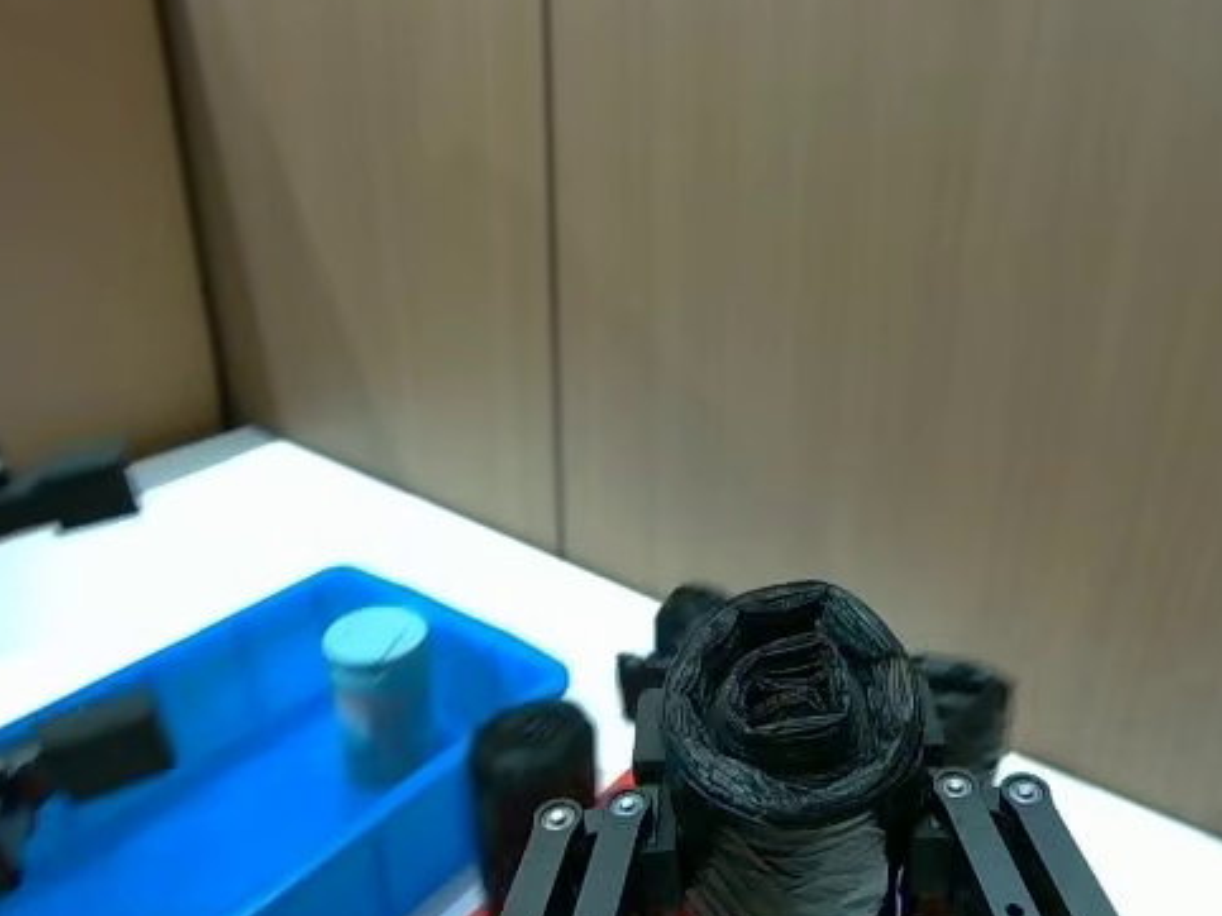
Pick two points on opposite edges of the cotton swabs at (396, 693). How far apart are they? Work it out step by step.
True size ≈ 4.5 cm
Edges: (337, 706), (431, 686)
Size in pixels = √((431 − 337)² + (706 − 686)²) = 96 px
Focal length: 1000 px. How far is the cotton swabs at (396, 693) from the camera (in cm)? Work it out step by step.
Depth = focal length × true size / size in pixels = 1000 × 4.5 / 96 = 46.9 cm
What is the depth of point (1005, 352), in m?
0.49
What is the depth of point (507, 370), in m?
0.69
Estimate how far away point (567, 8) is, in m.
0.57
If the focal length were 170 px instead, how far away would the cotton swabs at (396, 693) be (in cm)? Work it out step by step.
Depth = focal length × true size / size in pixels = 170 × 4.5 / 96 = 8.0 cm
